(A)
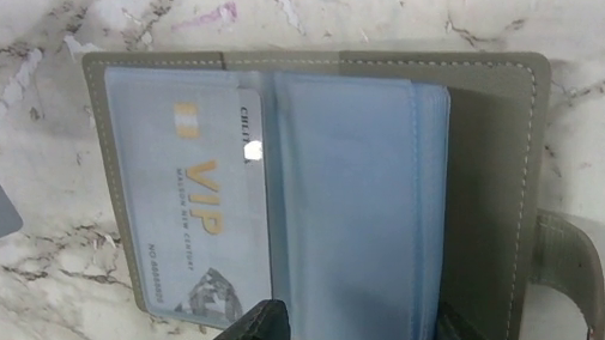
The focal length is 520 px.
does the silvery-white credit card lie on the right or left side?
Left
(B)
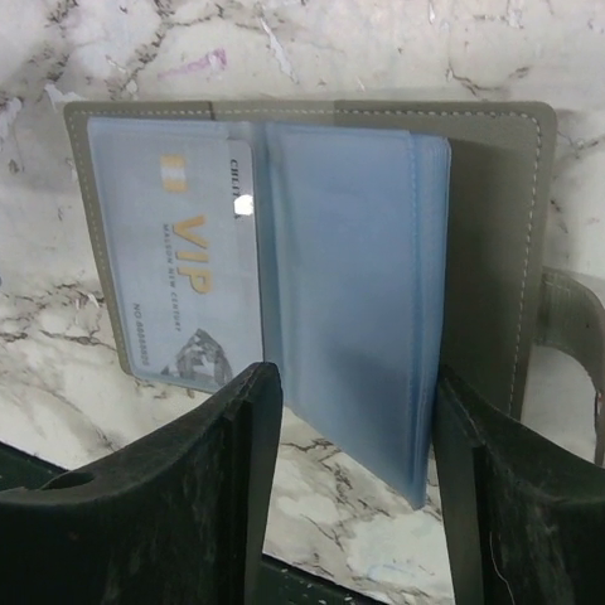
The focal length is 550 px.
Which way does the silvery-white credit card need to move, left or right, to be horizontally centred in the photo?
Right
